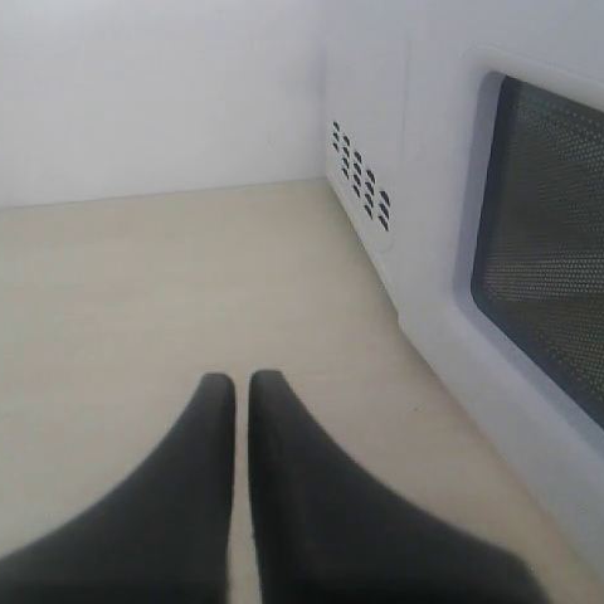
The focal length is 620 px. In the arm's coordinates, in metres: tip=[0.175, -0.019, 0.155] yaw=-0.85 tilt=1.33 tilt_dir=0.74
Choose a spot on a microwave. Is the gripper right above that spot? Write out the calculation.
Microwave: pixel (487, 126)
Where the gripper would land: below the image
Gap right in the image ~ 0.115 m
Gap up in the image ~ 0.209 m
Image right, in the arm's axes = (cos(yaw), sin(yaw)) = (cos(-0.85), sin(-0.85)) = (0.660, -0.751)
Image up, in the arm's axes = (-sin(yaw), cos(yaw)) = (0.751, 0.660)
Move = gap right * image right + gap up * image up = 0.115 * (0.660, -0.751) + 0.209 * (0.751, 0.660) = (0.233, 0.052) m
Target = tip + move = (0.175, -0.019) + (0.233, 0.052) = (0.408, 0.033) m
Distance to move = sqrt(0.233**2 + 0.052**2) = 0.239 m
Lined up (within 0.02 m)? 0.239 >= 0.02, so no
